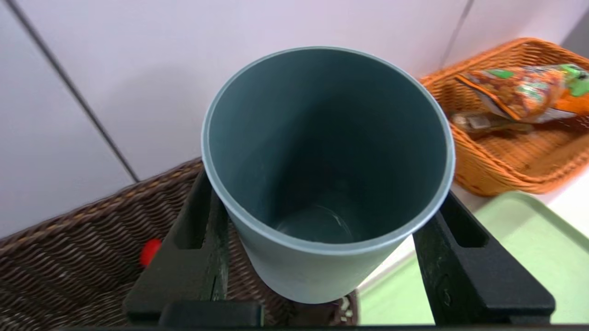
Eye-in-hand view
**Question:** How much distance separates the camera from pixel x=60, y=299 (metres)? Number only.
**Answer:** 0.272

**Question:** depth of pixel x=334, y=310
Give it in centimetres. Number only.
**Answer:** 21.2

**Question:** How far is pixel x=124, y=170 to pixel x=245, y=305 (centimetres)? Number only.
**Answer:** 22.0

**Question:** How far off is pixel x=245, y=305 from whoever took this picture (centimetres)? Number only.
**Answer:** 6.6

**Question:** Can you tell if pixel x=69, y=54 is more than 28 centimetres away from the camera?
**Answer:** No

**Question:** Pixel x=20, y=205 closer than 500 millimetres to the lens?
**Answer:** Yes

